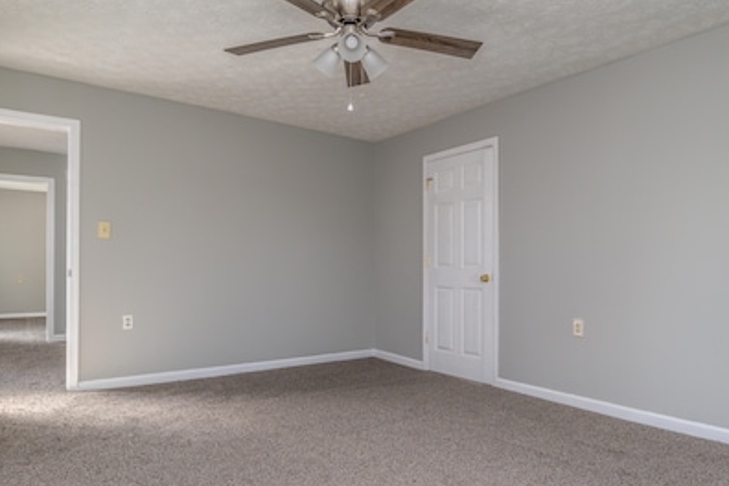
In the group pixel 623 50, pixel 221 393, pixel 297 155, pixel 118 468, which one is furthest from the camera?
pixel 297 155

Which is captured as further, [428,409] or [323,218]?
[323,218]

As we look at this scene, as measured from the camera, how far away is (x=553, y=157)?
3968 millimetres

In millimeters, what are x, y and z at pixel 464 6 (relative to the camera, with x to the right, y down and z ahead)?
(555, -1263, 2928)

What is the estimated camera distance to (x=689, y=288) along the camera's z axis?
3020 mm

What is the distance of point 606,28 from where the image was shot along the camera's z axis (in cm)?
307

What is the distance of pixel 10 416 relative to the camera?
12.7 ft

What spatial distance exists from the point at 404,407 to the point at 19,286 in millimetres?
8763

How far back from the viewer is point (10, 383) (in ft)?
16.2

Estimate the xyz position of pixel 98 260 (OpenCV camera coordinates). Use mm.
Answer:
(-2065, 155, 4688)

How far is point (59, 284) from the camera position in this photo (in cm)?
775

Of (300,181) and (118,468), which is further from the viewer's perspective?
(300,181)

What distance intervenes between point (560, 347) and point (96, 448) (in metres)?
2.99

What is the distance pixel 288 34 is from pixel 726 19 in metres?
2.53

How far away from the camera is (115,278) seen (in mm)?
4744

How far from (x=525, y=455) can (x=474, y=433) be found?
46 centimetres

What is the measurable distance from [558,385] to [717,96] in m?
2.20

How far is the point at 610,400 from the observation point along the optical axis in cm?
344

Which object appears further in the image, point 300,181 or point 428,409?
point 300,181

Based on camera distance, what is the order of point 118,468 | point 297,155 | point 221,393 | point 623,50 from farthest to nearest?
point 297,155, point 221,393, point 623,50, point 118,468

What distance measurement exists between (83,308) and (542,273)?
359 cm

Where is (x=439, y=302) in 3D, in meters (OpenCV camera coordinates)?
(0.74, 0.58, 5.14)

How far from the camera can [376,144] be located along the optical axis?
240 inches
